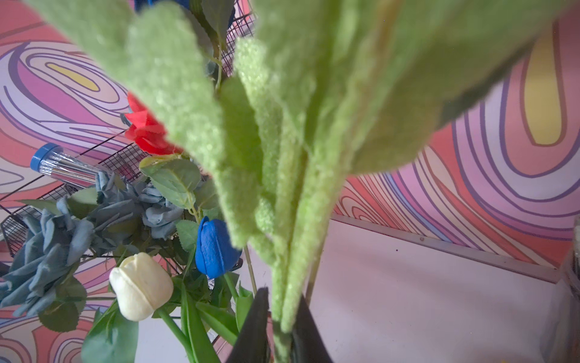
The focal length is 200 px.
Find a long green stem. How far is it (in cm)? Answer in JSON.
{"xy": [168, 319], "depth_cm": 17.0}
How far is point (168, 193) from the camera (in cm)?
19.9
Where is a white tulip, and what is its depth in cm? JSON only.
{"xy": [142, 284], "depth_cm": 14.9}
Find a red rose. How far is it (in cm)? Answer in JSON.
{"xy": [146, 131], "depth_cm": 15.6}
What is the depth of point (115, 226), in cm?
21.7
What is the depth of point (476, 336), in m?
0.269
